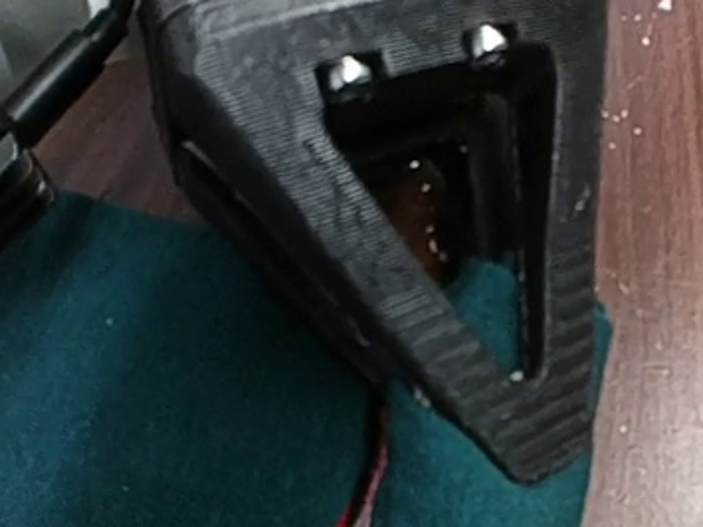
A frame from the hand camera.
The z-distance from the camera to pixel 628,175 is 150 millimeters.
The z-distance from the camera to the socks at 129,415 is 128 millimeters.
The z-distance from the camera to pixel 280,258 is 113 millimeters.
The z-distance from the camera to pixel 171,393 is 129 millimeters.
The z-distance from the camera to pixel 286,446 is 118 millimeters.
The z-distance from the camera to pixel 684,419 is 114 millimeters.
